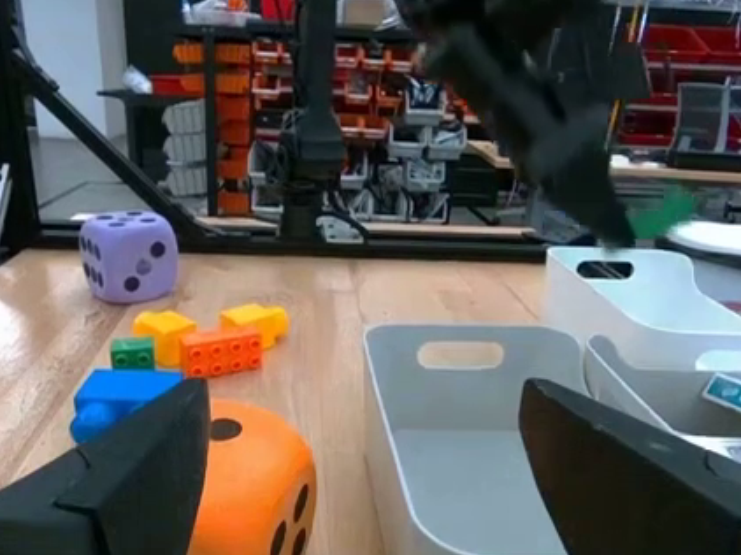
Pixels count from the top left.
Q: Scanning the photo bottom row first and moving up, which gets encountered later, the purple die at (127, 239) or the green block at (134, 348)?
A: The purple die
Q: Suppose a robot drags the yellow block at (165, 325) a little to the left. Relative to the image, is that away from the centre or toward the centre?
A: Away from the centre
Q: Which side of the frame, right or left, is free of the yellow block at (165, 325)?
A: Right
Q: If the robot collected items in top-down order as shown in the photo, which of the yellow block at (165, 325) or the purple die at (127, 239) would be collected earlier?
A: The purple die
